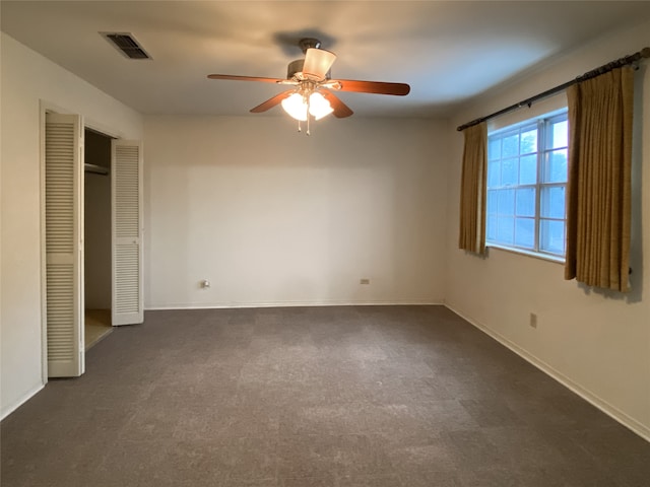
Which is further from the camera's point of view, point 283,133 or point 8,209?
point 283,133

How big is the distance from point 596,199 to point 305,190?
11.2 ft

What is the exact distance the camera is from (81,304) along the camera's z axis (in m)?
3.17

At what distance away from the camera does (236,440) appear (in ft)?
7.59

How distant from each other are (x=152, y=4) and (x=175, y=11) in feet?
0.41

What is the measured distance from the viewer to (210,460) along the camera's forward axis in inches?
84.1

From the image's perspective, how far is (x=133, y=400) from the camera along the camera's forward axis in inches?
110

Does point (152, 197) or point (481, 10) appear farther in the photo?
point (152, 197)

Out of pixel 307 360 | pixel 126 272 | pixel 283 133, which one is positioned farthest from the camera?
pixel 283 133

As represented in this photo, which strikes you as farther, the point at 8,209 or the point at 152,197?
the point at 152,197

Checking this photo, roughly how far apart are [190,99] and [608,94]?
376 centimetres

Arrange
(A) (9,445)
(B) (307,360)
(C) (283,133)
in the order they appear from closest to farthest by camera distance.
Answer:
(A) (9,445)
(B) (307,360)
(C) (283,133)

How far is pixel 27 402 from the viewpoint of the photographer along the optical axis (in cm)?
275

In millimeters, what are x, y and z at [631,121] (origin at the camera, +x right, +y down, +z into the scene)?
(1843, -737, 2402)

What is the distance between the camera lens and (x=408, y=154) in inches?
212

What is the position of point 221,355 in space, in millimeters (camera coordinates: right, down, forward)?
(-935, 1018, 3621)

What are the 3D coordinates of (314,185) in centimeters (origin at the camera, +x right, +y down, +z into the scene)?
(-14, -78, 533)

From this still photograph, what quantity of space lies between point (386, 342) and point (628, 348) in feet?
6.55

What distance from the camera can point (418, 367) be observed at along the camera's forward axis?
3.37m

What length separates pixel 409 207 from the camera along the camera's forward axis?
5445mm

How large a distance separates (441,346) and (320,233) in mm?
2223

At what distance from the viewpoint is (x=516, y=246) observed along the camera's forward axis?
12.9 feet

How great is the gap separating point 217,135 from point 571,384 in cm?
459
